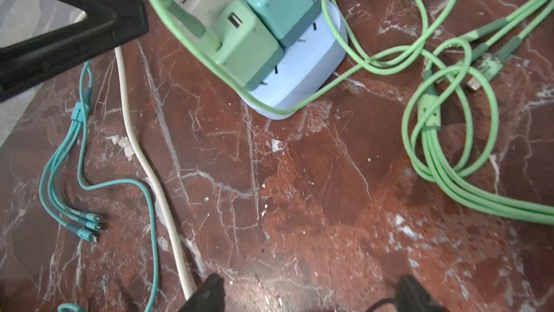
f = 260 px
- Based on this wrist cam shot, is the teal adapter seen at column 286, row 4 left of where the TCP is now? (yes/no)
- yes
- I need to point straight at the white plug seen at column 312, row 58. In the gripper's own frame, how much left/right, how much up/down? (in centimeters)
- right: 0.7 cm, up: 4.7 cm
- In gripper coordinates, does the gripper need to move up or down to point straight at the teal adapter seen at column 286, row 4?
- up
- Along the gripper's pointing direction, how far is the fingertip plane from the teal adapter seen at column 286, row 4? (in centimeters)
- approx. 12.9 cm
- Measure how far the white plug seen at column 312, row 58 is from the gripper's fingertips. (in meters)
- approx. 0.143 m
